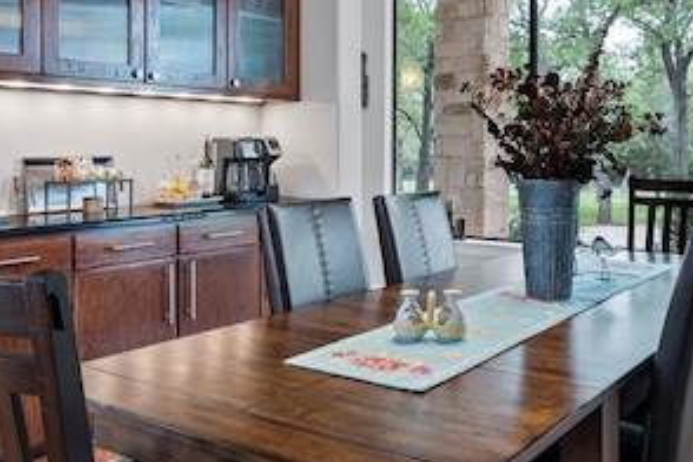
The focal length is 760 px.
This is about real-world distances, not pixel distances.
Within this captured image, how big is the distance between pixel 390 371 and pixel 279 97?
9.43 feet

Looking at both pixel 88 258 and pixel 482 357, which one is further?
pixel 88 258

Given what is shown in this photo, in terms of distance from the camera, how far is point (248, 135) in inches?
180

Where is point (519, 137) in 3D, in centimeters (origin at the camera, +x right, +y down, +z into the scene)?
(51, -27, 216)

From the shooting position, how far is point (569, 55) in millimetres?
4919

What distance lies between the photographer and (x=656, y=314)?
2.08 metres

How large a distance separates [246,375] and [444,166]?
420 centimetres

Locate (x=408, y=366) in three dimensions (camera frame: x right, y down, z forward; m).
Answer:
(0.14, 0.28, 1.64)

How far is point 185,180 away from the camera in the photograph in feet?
13.7

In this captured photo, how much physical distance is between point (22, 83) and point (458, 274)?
1998mm

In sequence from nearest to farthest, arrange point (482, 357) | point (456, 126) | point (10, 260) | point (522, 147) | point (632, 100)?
point (482, 357) < point (522, 147) < point (10, 260) < point (632, 100) < point (456, 126)

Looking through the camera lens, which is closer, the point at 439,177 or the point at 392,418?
the point at 392,418

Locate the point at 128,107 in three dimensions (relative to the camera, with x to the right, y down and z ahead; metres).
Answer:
(-1.10, -0.65, 3.95)

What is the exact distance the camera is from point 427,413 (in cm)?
138

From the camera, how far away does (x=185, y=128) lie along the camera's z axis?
167 inches

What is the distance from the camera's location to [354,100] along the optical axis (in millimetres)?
4303

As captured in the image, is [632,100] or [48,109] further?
[632,100]

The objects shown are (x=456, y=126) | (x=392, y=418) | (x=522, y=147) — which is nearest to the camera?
(x=392, y=418)

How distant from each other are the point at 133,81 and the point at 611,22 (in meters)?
3.03

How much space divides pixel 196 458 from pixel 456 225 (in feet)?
14.2

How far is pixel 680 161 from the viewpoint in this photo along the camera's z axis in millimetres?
4501

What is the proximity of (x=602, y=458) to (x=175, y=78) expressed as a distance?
2887 millimetres

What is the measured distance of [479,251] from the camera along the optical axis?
5347 mm
